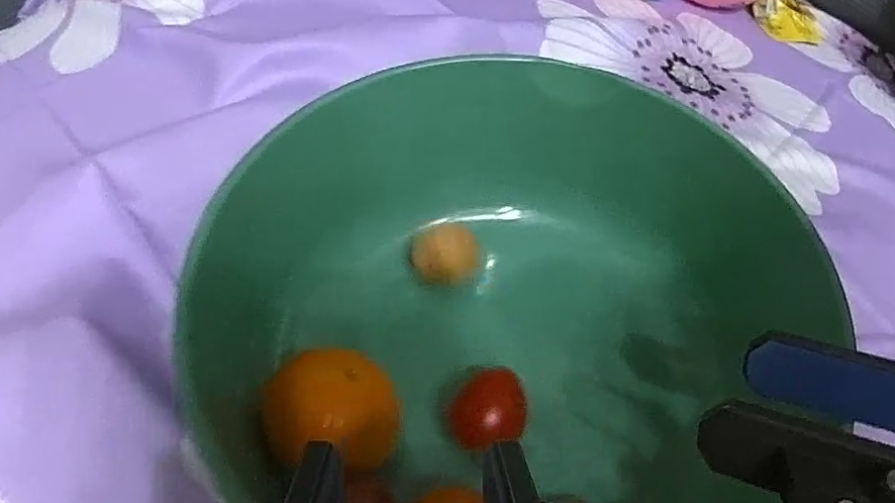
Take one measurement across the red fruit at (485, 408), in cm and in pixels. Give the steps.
True size ≈ 2.8 cm
Edge pixels: (446, 420), (524, 397)
Size in the image = √((524 − 446)² + (420 − 397)²) = 81 px
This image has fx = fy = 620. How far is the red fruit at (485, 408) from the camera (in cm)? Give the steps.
Depth = focal length × true size ÷ size in the image = 620 × 2.8 ÷ 81 = 21.4 cm
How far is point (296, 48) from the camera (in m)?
0.316
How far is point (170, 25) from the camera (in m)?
0.337
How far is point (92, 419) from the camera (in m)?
0.188
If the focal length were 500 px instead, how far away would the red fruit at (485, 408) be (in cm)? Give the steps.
Depth = focal length × true size ÷ size in the image = 500 × 2.8 ÷ 81 = 17.3 cm
